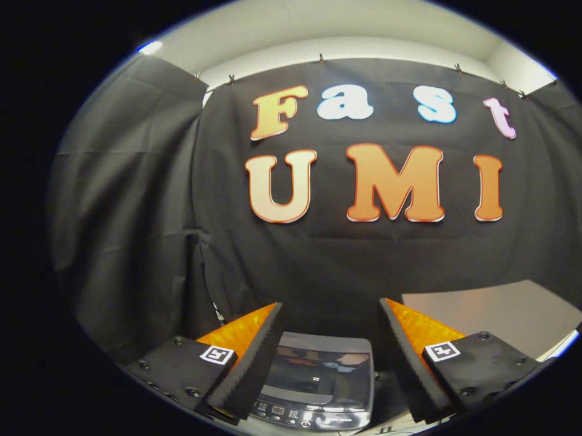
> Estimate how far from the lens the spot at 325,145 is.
28.5 in
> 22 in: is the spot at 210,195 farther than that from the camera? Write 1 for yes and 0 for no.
1
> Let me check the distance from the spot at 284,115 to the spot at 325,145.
11.2 in
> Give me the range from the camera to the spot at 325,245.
29.4 in
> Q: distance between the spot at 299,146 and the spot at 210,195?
19.6 in
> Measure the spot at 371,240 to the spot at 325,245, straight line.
7.0 in
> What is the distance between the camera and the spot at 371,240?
26.7 in
